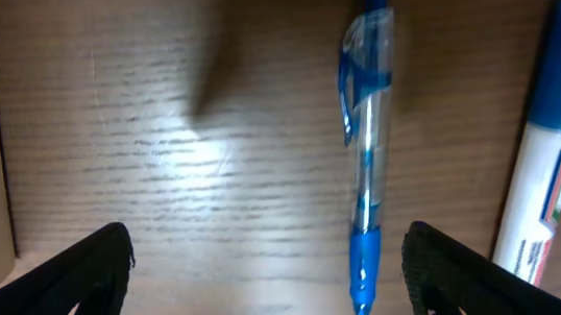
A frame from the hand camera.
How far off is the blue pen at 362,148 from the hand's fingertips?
Approximately 4.9 centimeters.

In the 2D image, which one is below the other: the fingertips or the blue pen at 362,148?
The fingertips appear below the blue pen at 362,148 in the 2D image.

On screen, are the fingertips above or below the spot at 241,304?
In the photo, the fingertips are above the spot at 241,304.

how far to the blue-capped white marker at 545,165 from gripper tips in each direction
9.0 centimeters right, 1.5 centimeters up and 2.2 centimeters forward from the fingertips.

